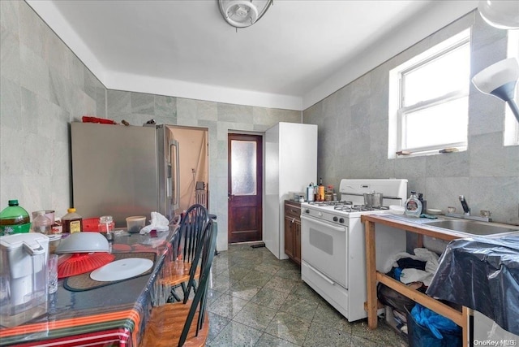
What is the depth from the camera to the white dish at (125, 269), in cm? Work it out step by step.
Opposite edges: (89, 276), (153, 263)
True size parallel to the image plane ≈ 25.6 cm
Size in the image = √((153 - 89)² + (276 - 263)²) = 65 px
Focal length ≈ 210 px
Depth = focal length · true size / size in the image = 210 · 25.6 / 65 = 82.7 cm
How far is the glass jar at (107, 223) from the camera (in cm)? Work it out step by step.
Opposite edges: (106, 215), (106, 233)
True size parallel to the image plane ≈ 11.7 cm
Size in the image = 233 - 215 = 18 px
Depth = focal length · true size / size in the image = 210 · 11.7 / 18 = 136.5 cm
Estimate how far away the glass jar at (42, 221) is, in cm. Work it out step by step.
Opposite edges: (43, 210), (43, 234)
True size parallel to the image plane ≈ 14.0 cm
Size in the image = 234 - 210 = 24 px
Depth = focal length · true size / size in the image = 210 · 14.0 / 24 = 122.5 cm
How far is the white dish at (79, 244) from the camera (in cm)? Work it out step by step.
Opposite edges: (56, 246), (109, 244)
True size parallel to the image plane ≈ 23.5 cm
Size in the image = √((109 - 56)² + (246 - 244)²) = 53 px
Depth = focal length · true size / size in the image = 210 · 23.5 / 53 = 93.1 cm
